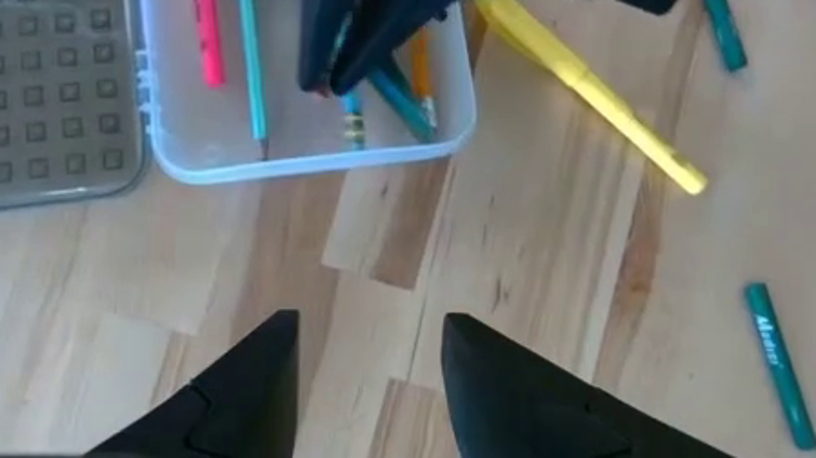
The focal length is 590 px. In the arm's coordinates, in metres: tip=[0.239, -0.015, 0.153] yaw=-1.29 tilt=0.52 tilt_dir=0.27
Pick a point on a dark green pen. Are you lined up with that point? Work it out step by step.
Dark green pen: pixel (762, 308)
Spot straight below the gripper: (350, 342)
Error right in the image ≈ 0.183 m
Error up in the image ≈ 0.014 m
Image right, in the arm's axes = (cos(yaw), sin(yaw)) = (cos(-1.29), sin(-1.29)) = (0.277, -0.961)
Image up, in the arm's axes = (-sin(yaw), cos(yaw)) = (0.961, 0.277)
Move = error right × image right + error up × image up = 0.183 × (0.277, -0.961) + 0.014 × (0.961, 0.277) = (0.064, -0.172) m
Goal = tip + move = (0.239, -0.015) + (0.064, -0.172) = (0.303, -0.187) m
Length of the move = √(0.064² + (-0.172)²) = 0.184 m
Lined up (within 0.02 m)? 0.184 ≥ 0.02, so no
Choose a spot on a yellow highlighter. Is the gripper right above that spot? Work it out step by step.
Yellow highlighter: pixel (527, 35)
Spot straight below the gripper: (350, 342)
Error right in the image ≈ 0.081 m
Error up in the image ≈ 0.136 m
Image right, in the arm's axes = (cos(yaw), sin(yaw)) = (cos(-1.29), sin(-1.29)) = (0.277, -0.961)
Image up, in the arm's axes = (-sin(yaw), cos(yaw)) = (0.961, 0.277)
Move = error right × image right + error up × image up = 0.081 × (0.277, -0.961) + 0.136 × (0.961, 0.277) = (0.153, -0.040) m
Goal = tip + move = (0.239, -0.015) + (0.153, -0.040) = (0.392, -0.055) m
Length of the move = √(0.153² + (-0.040)²) = 0.158 m
Lined up (within 0.02 m)? 0.158 ≥ 0.02, so no
